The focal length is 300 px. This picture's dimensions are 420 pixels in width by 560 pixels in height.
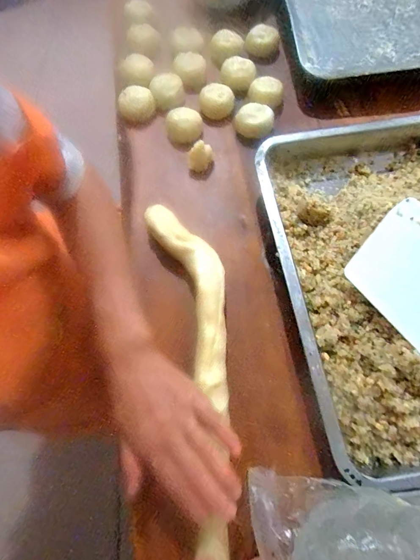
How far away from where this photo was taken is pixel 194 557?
255 millimetres

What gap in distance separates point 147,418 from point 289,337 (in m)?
0.17

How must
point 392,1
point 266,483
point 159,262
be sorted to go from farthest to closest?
point 392,1 > point 159,262 > point 266,483

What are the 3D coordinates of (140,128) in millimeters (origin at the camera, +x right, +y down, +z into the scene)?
(-107, -231, 466)

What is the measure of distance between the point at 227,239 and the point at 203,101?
22.3cm

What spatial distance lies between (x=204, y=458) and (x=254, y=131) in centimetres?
41.5

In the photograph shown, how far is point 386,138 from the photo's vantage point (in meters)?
0.41

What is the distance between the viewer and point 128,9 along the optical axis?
21.97 inches

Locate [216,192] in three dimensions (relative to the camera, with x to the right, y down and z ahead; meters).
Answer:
(0.009, -0.122, 0.424)

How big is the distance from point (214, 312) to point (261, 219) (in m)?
0.15

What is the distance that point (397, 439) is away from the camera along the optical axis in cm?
27.4

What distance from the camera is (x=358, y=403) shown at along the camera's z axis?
282mm

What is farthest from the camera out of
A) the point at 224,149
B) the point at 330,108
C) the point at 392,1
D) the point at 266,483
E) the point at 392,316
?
the point at 392,1

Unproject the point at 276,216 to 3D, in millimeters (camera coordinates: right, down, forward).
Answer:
(76, -73, 347)

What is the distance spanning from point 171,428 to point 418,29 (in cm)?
71.7

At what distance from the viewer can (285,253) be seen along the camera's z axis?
327 mm

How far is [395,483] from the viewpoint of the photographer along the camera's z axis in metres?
0.25

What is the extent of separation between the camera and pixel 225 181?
0.42 m

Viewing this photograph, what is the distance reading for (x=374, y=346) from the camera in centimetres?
28.5

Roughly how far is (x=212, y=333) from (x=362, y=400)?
153 millimetres

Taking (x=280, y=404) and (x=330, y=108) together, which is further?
(x=330, y=108)

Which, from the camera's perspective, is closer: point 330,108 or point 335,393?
point 335,393

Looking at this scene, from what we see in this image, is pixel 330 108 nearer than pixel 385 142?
No
